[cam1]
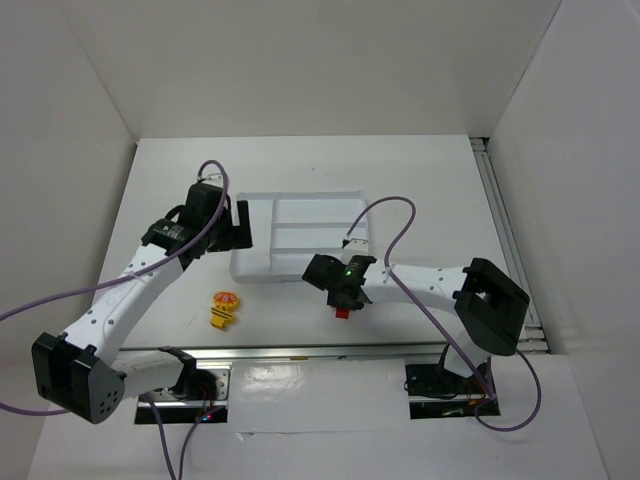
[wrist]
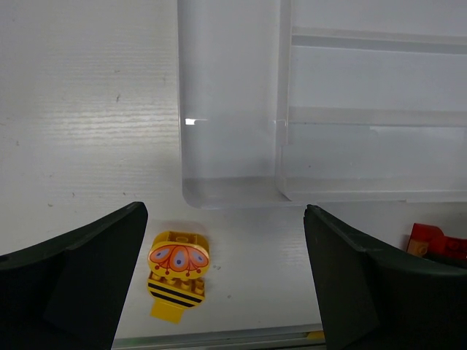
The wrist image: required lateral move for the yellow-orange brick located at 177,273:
Left.
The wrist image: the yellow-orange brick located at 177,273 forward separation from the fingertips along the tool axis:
2.7 cm.
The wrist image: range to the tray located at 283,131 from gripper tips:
18.2 cm.
